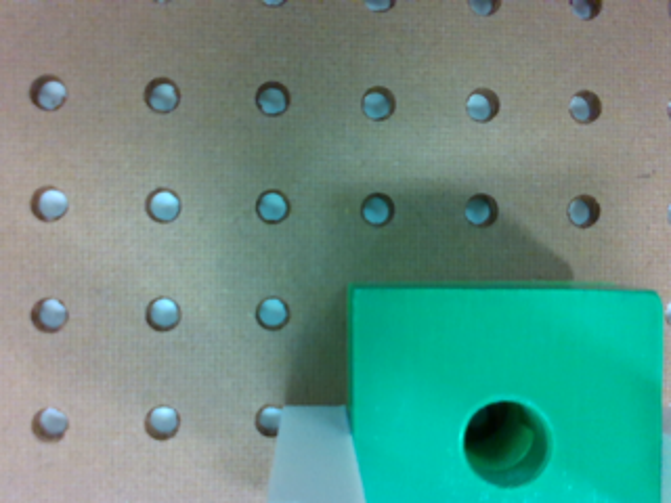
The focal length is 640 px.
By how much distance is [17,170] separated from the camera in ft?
0.470

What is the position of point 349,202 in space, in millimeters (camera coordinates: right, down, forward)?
(3, -11, 149)

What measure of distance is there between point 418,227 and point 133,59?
0.245ft

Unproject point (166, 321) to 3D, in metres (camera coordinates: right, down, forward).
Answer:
(-0.039, 0.016, 0.148)

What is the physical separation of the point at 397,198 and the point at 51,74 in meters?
0.082

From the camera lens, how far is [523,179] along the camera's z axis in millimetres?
153

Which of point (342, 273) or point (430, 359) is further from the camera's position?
point (342, 273)

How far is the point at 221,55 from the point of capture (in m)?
0.146

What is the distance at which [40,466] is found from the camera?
145 millimetres

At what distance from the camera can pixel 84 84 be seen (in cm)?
14.4

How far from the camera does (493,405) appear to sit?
0.051m

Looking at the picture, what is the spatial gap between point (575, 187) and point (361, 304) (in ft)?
0.210

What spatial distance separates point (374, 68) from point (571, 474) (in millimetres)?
123

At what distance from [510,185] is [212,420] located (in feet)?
0.289

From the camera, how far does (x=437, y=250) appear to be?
0.151 metres

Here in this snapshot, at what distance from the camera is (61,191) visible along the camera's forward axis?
0.144 metres

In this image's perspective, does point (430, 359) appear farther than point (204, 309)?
No

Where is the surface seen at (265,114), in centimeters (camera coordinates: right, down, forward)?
(-1.6, -3.1, 14.8)

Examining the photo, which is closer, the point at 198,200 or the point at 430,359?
the point at 430,359

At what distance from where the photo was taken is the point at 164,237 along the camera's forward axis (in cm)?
14.6

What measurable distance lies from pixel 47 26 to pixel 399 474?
124 mm
